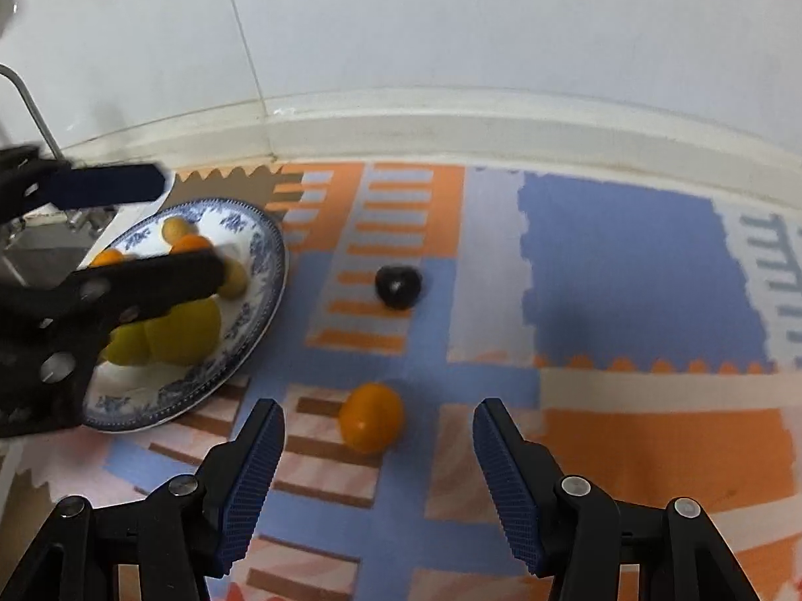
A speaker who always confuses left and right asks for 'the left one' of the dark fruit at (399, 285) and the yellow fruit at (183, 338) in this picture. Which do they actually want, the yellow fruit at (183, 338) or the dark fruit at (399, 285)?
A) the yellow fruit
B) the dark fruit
B)
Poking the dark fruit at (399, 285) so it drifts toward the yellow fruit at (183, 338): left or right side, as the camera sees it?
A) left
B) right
B)
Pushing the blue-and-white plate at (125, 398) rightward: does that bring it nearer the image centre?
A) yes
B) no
A)
